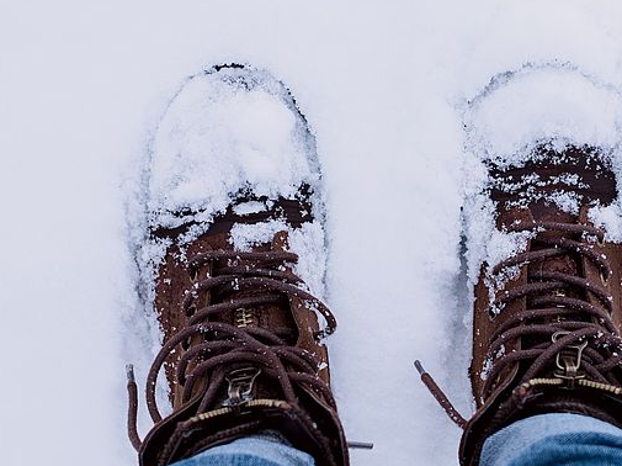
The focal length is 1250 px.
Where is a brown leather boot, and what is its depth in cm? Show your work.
Location: (235, 276)
Opposite edges: (228, 65), (243, 435)
Size in pixels = sqrt((243 - 228)^2 + (435 - 65)^2) = 370 px
Physical size ≈ 26.3 cm
Depth = focal length * physical size / size in pixels = 1250 * 26.3 / 370 = 88.9 cm
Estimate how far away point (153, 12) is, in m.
0.895
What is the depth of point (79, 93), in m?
0.902
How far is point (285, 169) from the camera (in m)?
0.893
